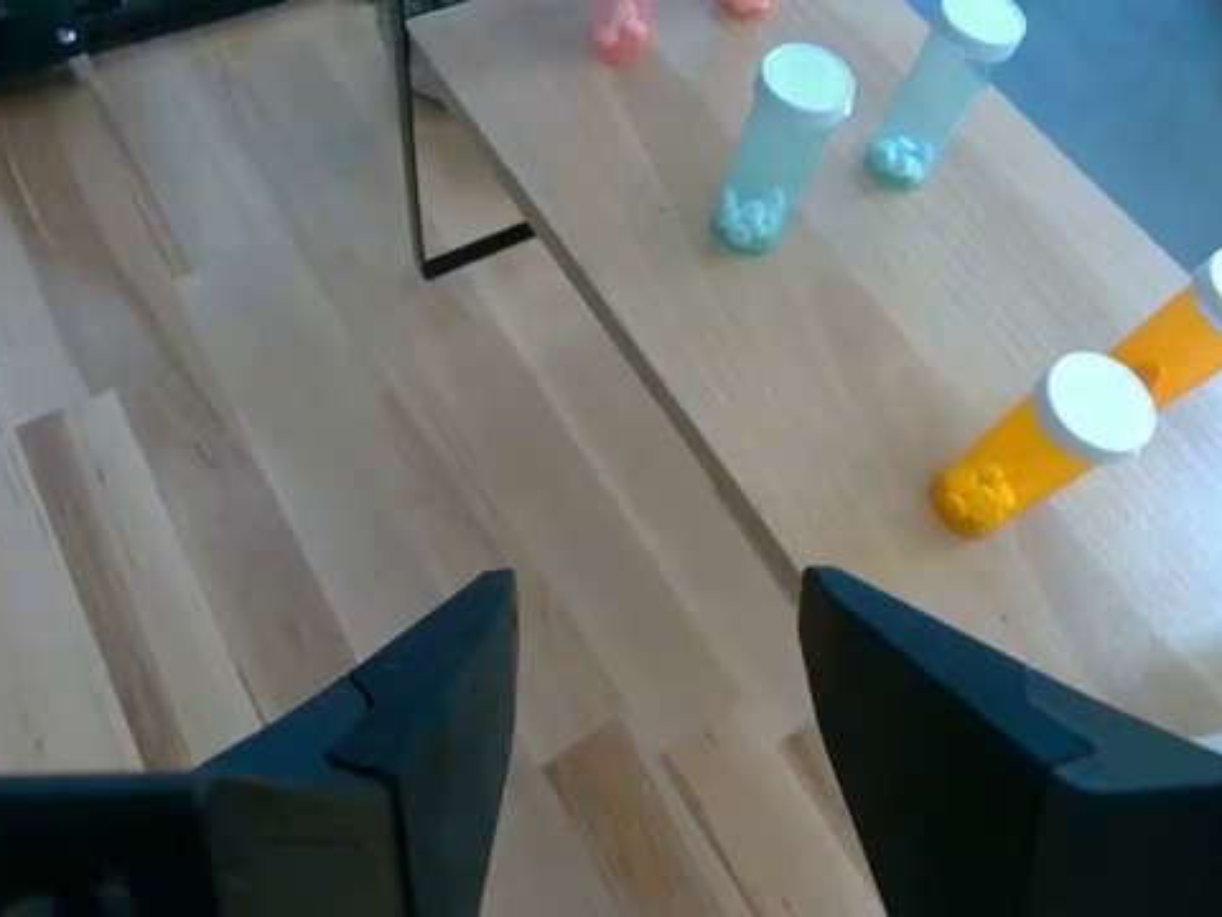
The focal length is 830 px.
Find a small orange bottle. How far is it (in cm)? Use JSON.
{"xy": [1083, 421], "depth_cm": 18.6}
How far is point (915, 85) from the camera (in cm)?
26.8
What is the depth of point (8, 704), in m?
0.320
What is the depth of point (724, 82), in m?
0.307
